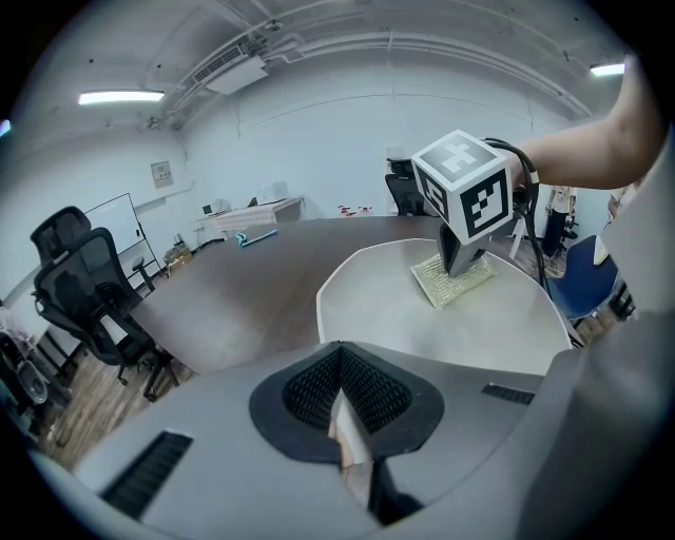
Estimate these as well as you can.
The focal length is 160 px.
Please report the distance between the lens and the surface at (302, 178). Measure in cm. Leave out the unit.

255.5

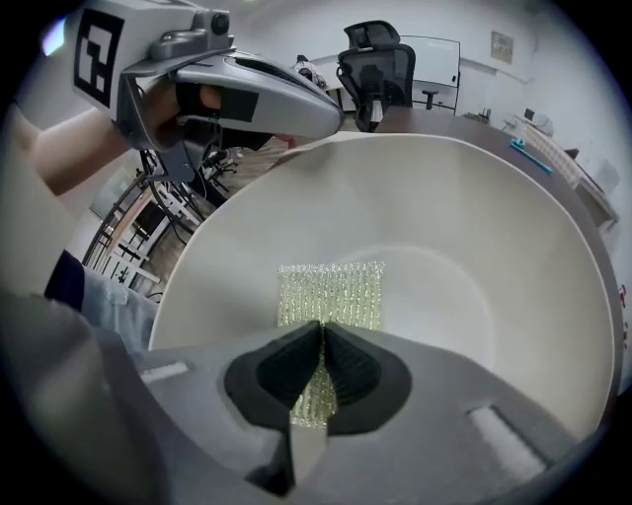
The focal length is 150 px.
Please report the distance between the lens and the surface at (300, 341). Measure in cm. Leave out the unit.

7.8

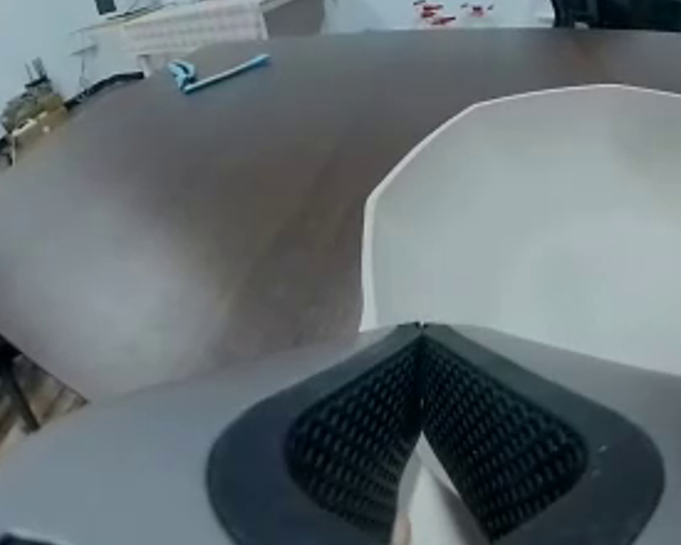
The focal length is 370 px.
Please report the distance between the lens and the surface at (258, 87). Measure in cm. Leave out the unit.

59.1

